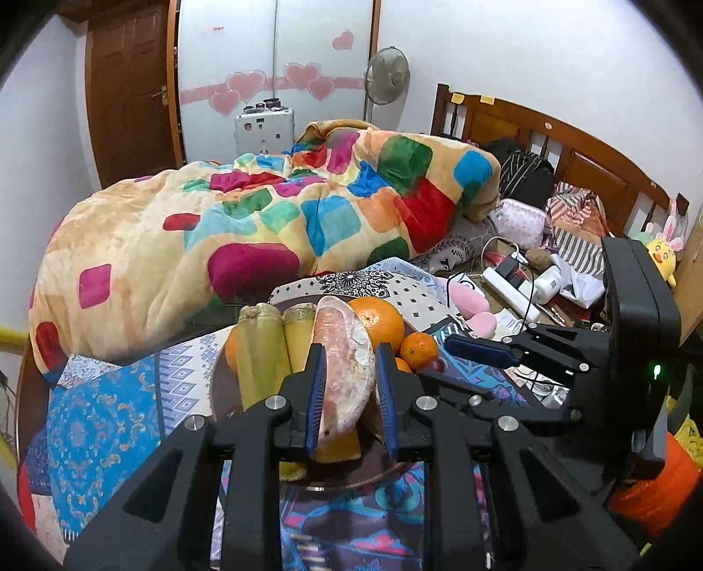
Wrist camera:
Query: Give the pixel coordinates of a wooden headboard.
Result: (549, 136)
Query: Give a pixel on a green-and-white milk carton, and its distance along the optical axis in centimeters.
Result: not in frame
Query: how far the surface at (342, 154) from the surface at (272, 410)
Result: 83.3 centimeters
Query: Give the pixel coordinates of the pinkish-white pomelo wedge.
Result: (342, 377)
Query: Is it the surface at (504, 218) or the surface at (223, 391) that's farther from the camera?
Result: the surface at (504, 218)
